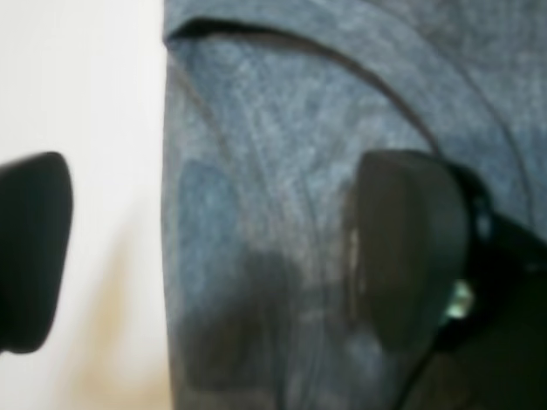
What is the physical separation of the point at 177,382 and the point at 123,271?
1.81 inches

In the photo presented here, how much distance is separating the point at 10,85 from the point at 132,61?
0.164ft

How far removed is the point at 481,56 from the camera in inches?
5.46

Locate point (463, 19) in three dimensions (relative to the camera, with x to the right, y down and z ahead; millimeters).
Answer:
(52, -52, 138)

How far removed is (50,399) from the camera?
0.202m

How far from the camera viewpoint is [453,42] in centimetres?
13.5

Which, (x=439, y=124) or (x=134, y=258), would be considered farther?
(x=134, y=258)

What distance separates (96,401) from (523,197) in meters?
0.179

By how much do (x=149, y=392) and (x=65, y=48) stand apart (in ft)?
0.450

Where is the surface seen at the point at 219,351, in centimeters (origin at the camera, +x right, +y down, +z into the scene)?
(-1.8, 4.7, 15.2)

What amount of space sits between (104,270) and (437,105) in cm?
13.1

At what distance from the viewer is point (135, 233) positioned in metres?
0.174

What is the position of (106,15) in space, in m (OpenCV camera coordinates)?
(-0.056, -0.064, 0.155)

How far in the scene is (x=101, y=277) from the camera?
0.181 meters

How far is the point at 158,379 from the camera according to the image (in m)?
0.187

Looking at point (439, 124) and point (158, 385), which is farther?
point (158, 385)

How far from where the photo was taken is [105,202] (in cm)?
17.3

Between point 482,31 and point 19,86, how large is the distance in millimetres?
154

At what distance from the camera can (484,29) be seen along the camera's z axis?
138 mm

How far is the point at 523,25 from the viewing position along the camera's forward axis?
135 millimetres
